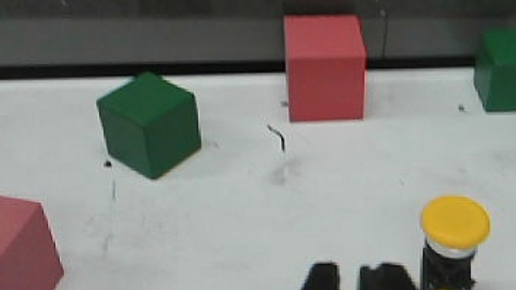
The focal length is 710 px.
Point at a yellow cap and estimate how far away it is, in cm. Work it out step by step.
Location: (456, 222)
Edges: (421, 222), (489, 222)
Apparent size = 489 − 421 = 68 px
Actual size ≈ 3.5 cm
Depth = focal length × actual size / apparent size = 710 × 3.5 / 68 = 36.5 cm
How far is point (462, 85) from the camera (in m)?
0.613
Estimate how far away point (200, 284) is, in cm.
43.0
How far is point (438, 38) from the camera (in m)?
0.616
